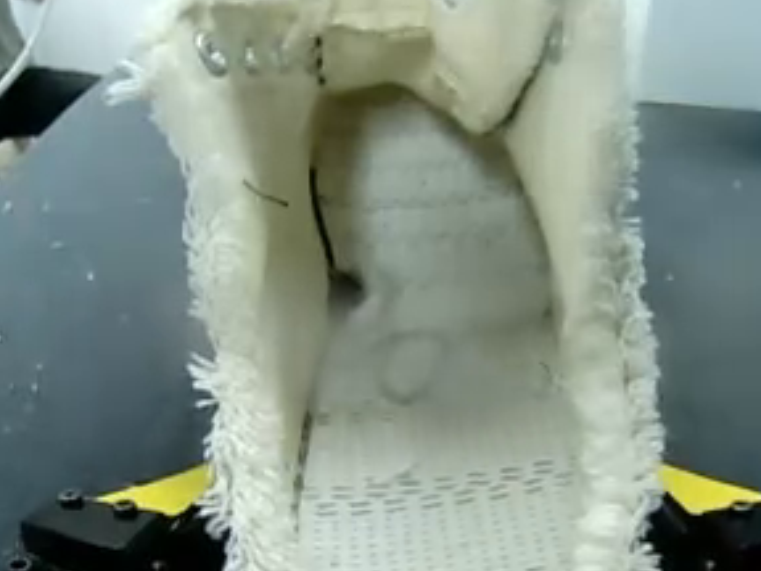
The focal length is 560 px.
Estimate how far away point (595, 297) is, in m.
0.089
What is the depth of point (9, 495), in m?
0.108
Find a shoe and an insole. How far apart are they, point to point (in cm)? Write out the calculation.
Shoe: at (402, 133), depth ≈ 16.9 cm
Insole: at (439, 479), depth ≈ 11.4 cm
Gap across the image ≈ 8.8 cm
Depth gap = 16.9 - 11.4 = 5.5 cm
Straight-line distance = √(gap across the image² + depth gap²) = √(8.8² + 5.5²) = 10.4 cm
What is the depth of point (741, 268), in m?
0.192
